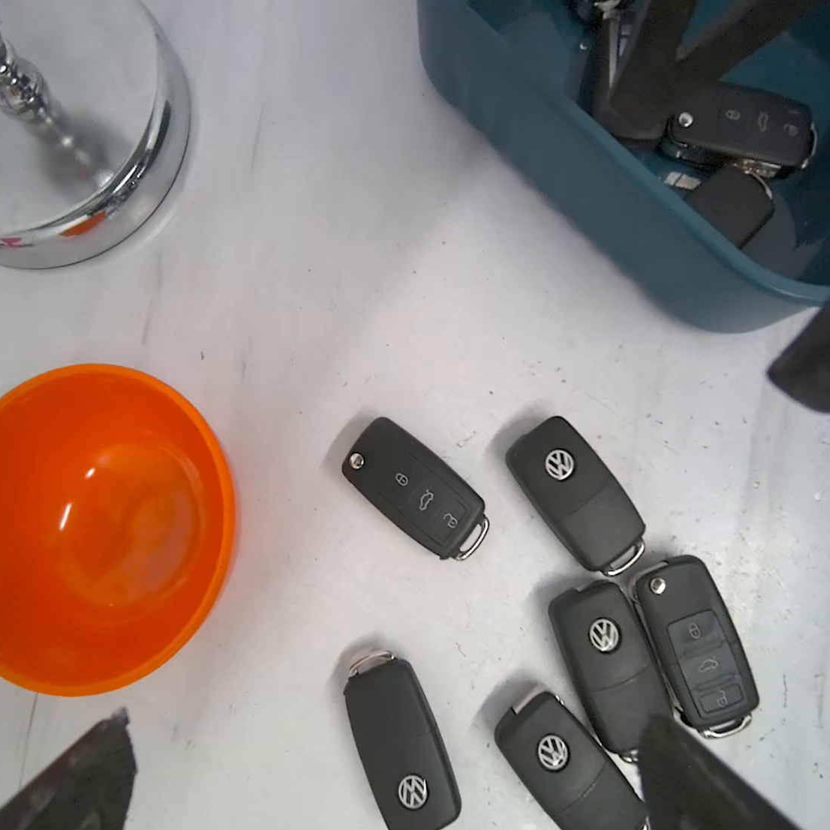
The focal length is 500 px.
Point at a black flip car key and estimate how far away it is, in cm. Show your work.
Pixel: (683, 608)
Edges: (660, 661), (737, 633)
Size in pixels = √((737 − 660)² + (661 − 633)²) = 82 px
True size ≈ 3.3 cm
Depth = focal length × true size ÷ size in pixels = 500 × 3.3 ÷ 82 = 20.1 cm
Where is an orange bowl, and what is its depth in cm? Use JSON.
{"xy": [82, 533], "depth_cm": 21.6}
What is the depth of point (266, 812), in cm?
21.8
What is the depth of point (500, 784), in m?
0.22
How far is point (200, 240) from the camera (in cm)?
24.9
